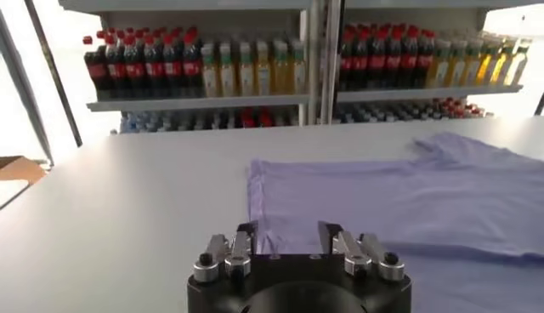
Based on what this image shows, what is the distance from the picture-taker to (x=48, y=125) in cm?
179.7

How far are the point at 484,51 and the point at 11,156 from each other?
2.781 metres

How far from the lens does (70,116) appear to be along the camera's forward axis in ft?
3.392

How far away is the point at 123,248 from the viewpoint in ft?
1.126

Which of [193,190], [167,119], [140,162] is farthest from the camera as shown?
[167,119]

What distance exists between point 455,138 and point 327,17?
593 millimetres

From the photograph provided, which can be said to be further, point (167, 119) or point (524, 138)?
point (167, 119)

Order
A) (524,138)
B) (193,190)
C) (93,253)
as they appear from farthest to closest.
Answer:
(524,138) > (193,190) > (93,253)

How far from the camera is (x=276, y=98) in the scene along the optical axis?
114.9cm

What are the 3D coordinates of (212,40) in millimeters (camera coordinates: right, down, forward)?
(-259, -527, 1224)

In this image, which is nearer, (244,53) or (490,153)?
(490,153)

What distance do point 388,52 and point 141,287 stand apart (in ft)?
3.943

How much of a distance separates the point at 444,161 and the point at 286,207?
0.330 meters

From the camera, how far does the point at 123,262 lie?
1.066 ft

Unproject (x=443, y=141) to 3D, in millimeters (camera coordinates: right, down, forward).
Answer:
(369, -42, 601)

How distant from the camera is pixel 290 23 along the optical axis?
137.3 centimetres

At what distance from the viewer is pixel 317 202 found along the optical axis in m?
0.424

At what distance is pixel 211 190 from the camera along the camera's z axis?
450mm

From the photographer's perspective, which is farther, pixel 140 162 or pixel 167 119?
pixel 167 119

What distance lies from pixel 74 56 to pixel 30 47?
1.309 feet

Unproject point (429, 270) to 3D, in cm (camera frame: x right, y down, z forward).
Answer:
(17.7, 12.2, 31.3)

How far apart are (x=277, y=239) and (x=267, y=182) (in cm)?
13.2

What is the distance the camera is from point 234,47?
1135 millimetres
